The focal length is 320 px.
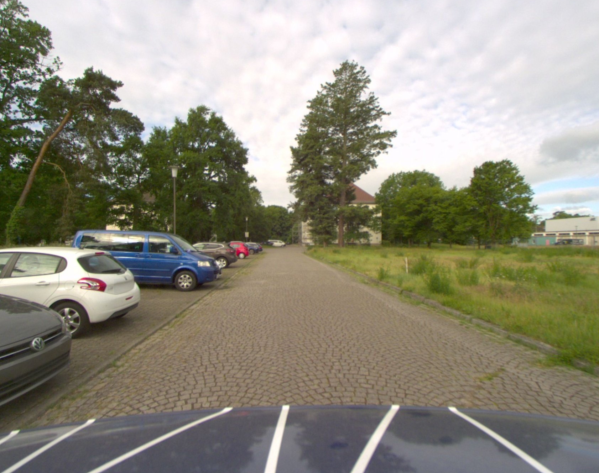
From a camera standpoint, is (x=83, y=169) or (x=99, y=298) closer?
(x=99, y=298)

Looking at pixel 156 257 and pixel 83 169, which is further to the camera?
pixel 83 169

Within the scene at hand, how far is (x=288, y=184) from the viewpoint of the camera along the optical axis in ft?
185

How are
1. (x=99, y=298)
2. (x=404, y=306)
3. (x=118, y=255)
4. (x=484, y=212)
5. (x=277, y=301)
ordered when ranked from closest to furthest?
(x=99, y=298) < (x=277, y=301) < (x=404, y=306) < (x=118, y=255) < (x=484, y=212)

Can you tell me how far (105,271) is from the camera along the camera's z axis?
6.04 meters

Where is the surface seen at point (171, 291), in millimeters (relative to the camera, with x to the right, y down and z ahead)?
(-4412, 1897, 10925)

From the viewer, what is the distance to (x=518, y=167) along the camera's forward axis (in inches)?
1603

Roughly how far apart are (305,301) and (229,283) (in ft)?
16.5

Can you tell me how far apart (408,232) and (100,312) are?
183 ft

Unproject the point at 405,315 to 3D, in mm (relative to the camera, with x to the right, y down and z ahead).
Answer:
(2539, 1903, 7858)

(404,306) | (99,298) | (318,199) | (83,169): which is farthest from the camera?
(318,199)

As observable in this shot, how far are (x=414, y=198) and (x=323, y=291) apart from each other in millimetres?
48795

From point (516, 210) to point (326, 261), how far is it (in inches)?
997

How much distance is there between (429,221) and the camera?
2346 inches

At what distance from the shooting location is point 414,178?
73.7 metres

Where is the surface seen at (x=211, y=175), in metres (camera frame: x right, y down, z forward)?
(-16.95, -11.69, 61.84)

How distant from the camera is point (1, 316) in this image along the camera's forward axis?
351 centimetres

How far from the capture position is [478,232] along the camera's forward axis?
143 feet

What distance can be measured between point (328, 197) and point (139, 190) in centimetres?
2800

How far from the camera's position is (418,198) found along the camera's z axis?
183 ft

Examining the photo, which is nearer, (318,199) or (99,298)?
(99,298)

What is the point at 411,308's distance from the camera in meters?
9.09

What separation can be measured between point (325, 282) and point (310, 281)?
0.70 m
